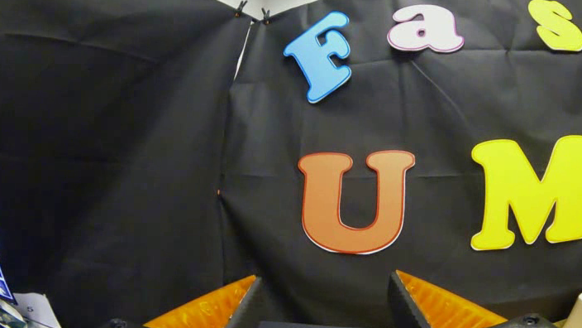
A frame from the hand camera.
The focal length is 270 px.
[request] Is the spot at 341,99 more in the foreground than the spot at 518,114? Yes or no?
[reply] No.
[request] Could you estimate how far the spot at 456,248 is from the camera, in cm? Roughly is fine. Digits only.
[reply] 48
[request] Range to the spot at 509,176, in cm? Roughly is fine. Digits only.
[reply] 43
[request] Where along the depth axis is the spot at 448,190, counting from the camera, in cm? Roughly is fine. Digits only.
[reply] 52
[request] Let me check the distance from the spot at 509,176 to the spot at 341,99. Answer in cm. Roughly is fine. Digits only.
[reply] 51
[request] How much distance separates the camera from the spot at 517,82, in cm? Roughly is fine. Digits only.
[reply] 43
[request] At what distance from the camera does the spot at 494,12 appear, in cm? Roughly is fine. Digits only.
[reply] 46
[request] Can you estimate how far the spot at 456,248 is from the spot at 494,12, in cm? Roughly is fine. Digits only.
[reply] 75
